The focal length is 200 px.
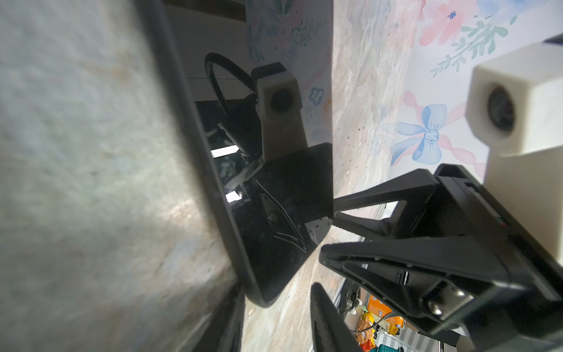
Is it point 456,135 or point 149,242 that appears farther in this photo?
point 456,135

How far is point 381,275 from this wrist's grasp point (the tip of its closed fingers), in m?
0.082

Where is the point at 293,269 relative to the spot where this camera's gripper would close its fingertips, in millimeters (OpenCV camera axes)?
(10, -4, 18)

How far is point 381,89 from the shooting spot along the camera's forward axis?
0.870 ft

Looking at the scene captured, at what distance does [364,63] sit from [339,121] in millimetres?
66

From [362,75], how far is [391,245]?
149 millimetres

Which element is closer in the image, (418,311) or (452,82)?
(418,311)

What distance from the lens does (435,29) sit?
1.469 ft

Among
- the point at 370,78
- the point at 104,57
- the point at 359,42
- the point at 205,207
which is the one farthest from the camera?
the point at 370,78

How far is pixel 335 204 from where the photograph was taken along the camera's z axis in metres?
0.146

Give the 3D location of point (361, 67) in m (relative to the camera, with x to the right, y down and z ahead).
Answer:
(0.077, -0.096, 0.179)

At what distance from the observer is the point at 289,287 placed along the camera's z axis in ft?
0.481

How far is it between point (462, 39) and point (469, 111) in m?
0.525

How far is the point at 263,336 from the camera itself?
0.128 metres

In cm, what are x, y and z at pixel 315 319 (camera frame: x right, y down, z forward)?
(1.6, 5.4, 8.2)

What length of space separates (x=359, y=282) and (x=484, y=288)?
58 mm

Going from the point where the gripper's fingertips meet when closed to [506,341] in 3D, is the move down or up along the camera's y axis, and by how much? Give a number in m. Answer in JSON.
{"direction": "down", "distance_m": 0.022}

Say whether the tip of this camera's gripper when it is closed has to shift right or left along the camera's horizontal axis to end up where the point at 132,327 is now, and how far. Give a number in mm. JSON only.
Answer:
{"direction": "left", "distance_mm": 42}

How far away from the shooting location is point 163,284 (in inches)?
2.52

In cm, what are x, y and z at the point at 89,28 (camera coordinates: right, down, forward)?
(-3.8, -2.9, 4.0)

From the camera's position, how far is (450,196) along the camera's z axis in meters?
0.121

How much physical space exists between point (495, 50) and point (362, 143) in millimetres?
440

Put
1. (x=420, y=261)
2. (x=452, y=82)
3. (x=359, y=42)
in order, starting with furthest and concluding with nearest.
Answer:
(x=452, y=82)
(x=359, y=42)
(x=420, y=261)

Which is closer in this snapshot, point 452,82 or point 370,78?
point 370,78

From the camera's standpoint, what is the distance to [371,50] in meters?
0.192

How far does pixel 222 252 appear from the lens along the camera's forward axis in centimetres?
8.3
